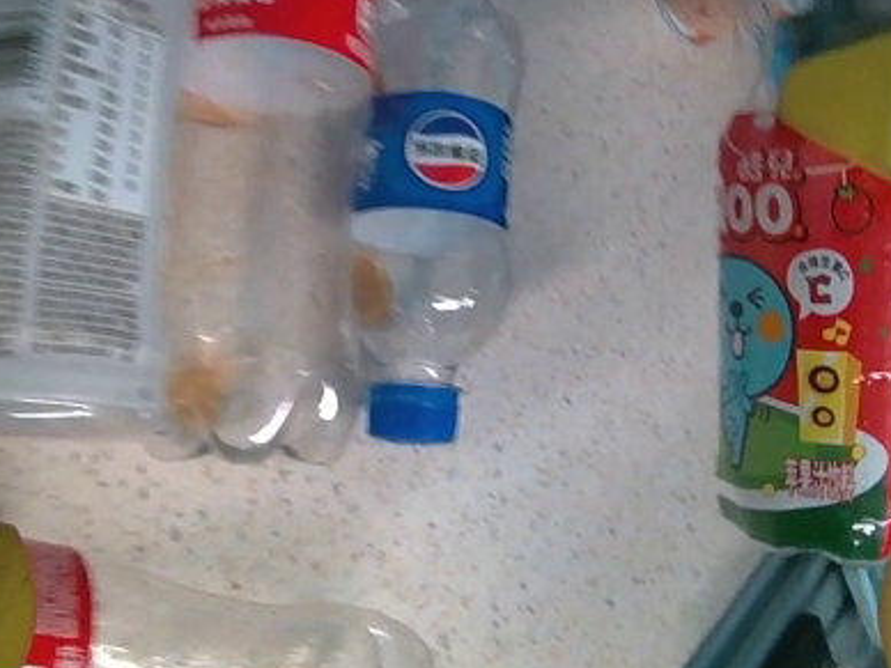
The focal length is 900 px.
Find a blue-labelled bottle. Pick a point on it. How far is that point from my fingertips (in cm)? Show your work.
Where the fingertips would meet: pixel (452, 577), depth ≈ 9.3 cm
Blue-labelled bottle: pixel (432, 274), depth ≈ 28.8 cm
Forward = object depth - fingertip depth = 28.8 - 9.3 = 19.5 cm
Right of the fingertips ≈ -0.4 cm
Down from the fingertips ≈ -2.6 cm
Distance = sqrt(forward^2 + right^2 + down^2) = sqrt(19.5^2 + (-0.4)^2 + (-2.6)^2) = 19.7 cm
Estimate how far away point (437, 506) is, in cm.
33.9
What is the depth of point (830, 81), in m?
0.22
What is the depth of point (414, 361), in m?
0.29
